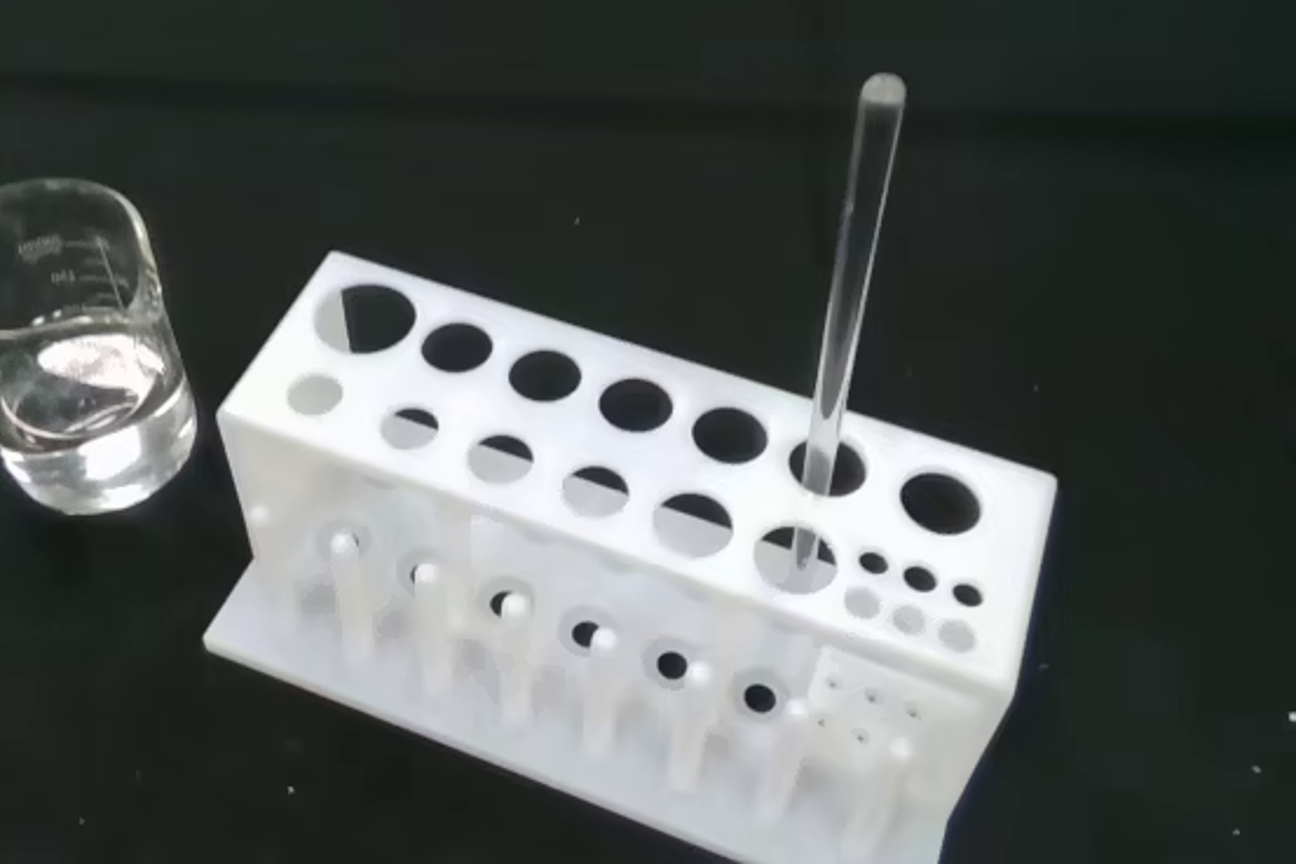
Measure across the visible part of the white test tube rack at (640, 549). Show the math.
True size ≈ 22.7 cm
Edges: (228, 459), (1011, 703)
Size in pixels = sqrt((1011 - 228)^2 + (703 - 459)^2) = 820 px
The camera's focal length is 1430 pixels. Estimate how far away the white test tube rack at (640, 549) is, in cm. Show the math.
Distance from the camera = focal length * true size / size in pixels = 1430 * 22.7 / 820 = 39.6 cm
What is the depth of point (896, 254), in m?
0.575
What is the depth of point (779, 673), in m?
0.446
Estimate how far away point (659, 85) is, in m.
0.646
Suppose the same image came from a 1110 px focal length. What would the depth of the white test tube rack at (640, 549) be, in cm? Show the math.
Distance from the camera = focal length * true size / size in pixels = 1110 * 22.7 / 820 = 30.7 cm
